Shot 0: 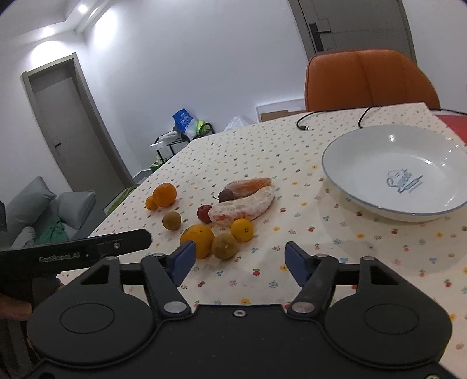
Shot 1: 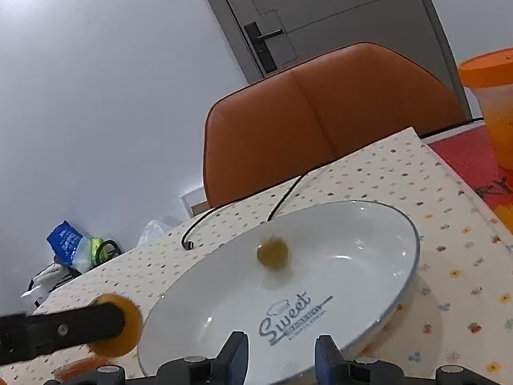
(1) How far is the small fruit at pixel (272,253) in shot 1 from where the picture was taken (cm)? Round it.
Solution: 34
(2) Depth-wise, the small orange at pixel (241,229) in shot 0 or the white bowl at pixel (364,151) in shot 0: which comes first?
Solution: small orange
